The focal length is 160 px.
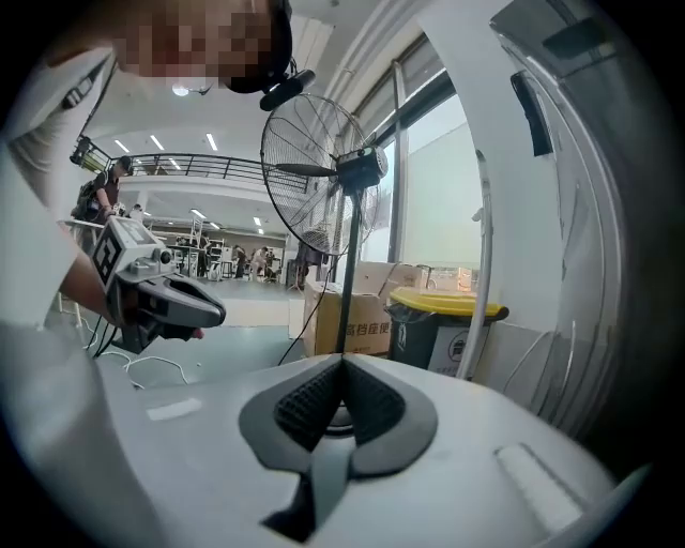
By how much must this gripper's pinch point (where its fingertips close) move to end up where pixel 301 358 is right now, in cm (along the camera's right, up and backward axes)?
(-26.0, -47.8, -85.1)

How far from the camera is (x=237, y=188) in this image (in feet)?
11.945

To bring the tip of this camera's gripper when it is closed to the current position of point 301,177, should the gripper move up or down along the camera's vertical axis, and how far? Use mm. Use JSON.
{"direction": "up", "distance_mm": 408}

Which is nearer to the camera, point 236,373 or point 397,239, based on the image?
point 236,373

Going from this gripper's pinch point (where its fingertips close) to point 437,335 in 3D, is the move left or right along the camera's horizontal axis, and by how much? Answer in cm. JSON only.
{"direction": "right", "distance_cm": 30.4}

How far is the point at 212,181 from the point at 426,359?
18.407 feet

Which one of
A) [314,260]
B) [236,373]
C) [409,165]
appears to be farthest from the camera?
[314,260]

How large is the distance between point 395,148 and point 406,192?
2.080 ft

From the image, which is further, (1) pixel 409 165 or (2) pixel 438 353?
(1) pixel 409 165

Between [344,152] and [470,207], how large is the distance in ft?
2.798

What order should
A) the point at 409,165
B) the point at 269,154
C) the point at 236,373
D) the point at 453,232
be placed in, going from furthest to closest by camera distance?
1. the point at 409,165
2. the point at 453,232
3. the point at 236,373
4. the point at 269,154

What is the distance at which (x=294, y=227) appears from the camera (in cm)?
54.9

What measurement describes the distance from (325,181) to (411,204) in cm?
108.3

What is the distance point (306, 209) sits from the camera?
571mm

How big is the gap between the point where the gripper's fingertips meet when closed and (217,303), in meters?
0.157

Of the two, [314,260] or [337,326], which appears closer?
[337,326]

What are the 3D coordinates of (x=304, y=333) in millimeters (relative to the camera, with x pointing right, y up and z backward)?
(-276, -417, -1111)

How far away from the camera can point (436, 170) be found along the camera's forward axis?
42.87 inches

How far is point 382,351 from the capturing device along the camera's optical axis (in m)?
0.973

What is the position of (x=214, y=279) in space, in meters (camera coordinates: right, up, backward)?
(-3.098, -0.101, -3.304)

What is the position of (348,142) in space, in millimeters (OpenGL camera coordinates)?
(28, 646, -654)

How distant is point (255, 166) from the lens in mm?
3775

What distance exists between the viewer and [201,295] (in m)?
0.165

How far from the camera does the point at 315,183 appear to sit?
1.867 ft

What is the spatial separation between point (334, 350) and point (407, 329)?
1.482ft

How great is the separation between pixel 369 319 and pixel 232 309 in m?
1.594

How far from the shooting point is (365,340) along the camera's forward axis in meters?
0.921
